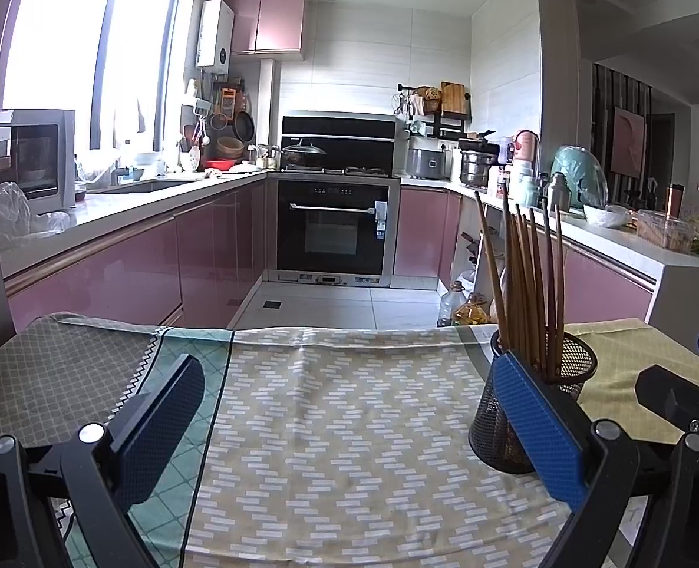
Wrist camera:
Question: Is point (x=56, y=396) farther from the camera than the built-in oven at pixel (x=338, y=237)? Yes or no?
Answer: No

